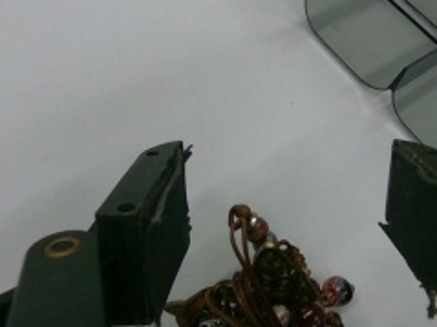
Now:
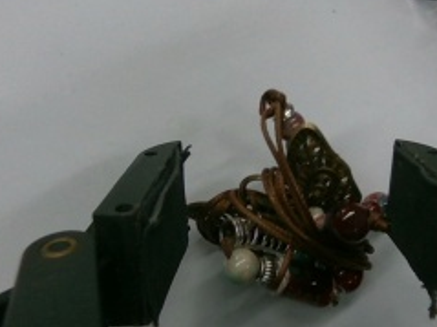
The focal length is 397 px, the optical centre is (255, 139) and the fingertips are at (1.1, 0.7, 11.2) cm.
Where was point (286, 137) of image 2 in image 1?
[252, 241]
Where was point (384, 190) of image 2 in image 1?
[341, 274]
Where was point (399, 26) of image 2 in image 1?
[349, 114]
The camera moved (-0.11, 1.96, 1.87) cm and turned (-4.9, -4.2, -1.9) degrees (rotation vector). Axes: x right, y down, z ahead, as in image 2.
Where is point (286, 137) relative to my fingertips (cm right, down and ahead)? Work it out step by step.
Match in image 1: (252, 241)
Lens distortion: small
Corrected for the turn = (252, 241) rotated by (4.9, 4.2, 1.9) degrees = (278, 206)
Shift in y = 206 - 137 = 69 px
Pixels from centre = 206 - 139 = 67 px
Depth = (focal length * move down - pixels from centre * move ahead) / shift = (397 * 1.96 - 67 * 1.87) / 69 = (778.12 - 125.29) / 69 = 652.83 / 69 = 9.5 cm
Right of the camera = (x - centre x) * depth / focal length = (286 - 255) * 9.5 / 397 = 0.7 cm
Down from the camera = (y - centre y) * depth / focal length = (137 - 139) * 9.5 / 397 = 0.0 cm
From the fingertips = (right, down, depth) - fingertips = (0.7, 0.0, 9.5) - (1.1, 0.7, 11.2) = (-0.4, -0.7, -1.7) cm
If I closed now, would that point be between the fingertips? maybe
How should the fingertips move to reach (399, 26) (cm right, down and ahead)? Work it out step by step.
Match in image 1: (349, 114)
Lens distortion: small
Corrected for the turn = (349, 114) rotated by (4.9, 4.2, 1.9) degrees = (383, 82)
Shift in y = 82 - 26 = 56 px
Pixels from centre = 82 - 139 = -57 px
Depth = (focal length * move down - pixels from centre * move ahead) / shift = (397 * 1.96 - (-57) * 1.87) / 56 = (778.12 - (-106.59)) / 56 = 884.71 / 56 = 15.8 cm
Right of the camera = (x - centre x) * depth / focal length = (399 - 255) * 15.8 / 397 = 5.7 cm
Down from the camera = (y - centre y) * depth / focal length = (26 - 139) * 15.8 / 397 = -4.5 cm
From the fingertips = (right, down, depth) - fingertips = (5.7, -4.5, 15.8) - (1.1, 0.7, 11.2) = (4.6, -5.2, 4.6) cm
If I closed now, would that point be between the fingertips? no
